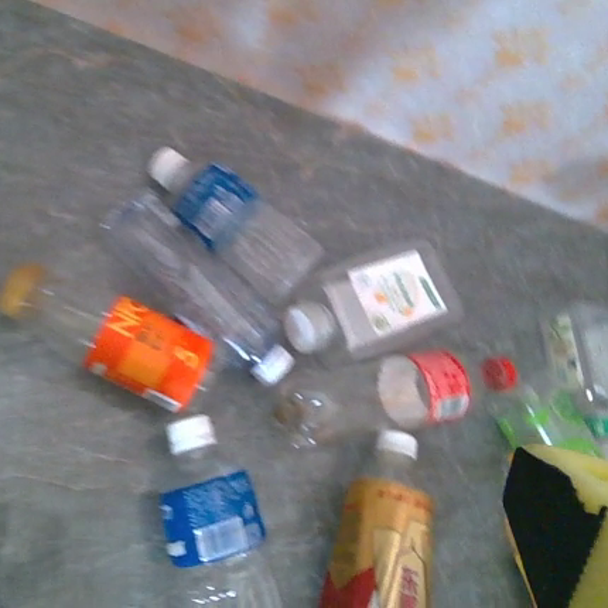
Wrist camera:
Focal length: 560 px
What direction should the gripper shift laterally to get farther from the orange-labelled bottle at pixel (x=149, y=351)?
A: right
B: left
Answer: A
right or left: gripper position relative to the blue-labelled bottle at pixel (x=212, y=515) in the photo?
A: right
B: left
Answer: A
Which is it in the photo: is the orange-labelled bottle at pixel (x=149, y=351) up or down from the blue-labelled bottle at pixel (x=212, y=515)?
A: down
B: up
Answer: B
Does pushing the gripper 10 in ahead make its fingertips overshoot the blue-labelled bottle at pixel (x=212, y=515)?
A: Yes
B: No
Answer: A
